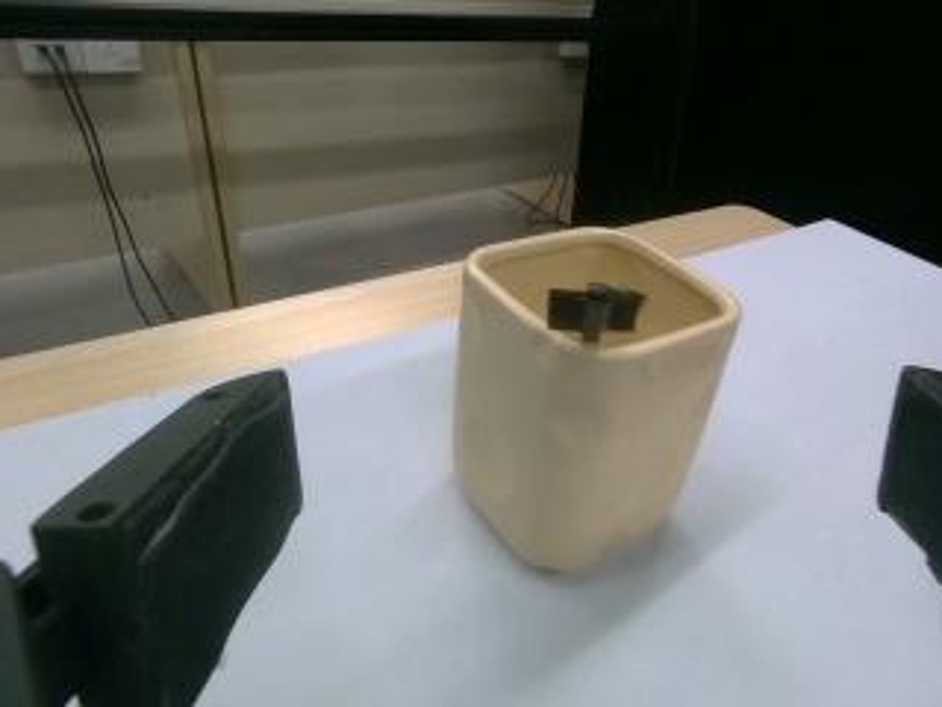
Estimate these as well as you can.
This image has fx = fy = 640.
> What's the z-distance of the cup from the camera?
194 millimetres
> Is the cup more than 200 millimetres in width? Answer yes or no.
No
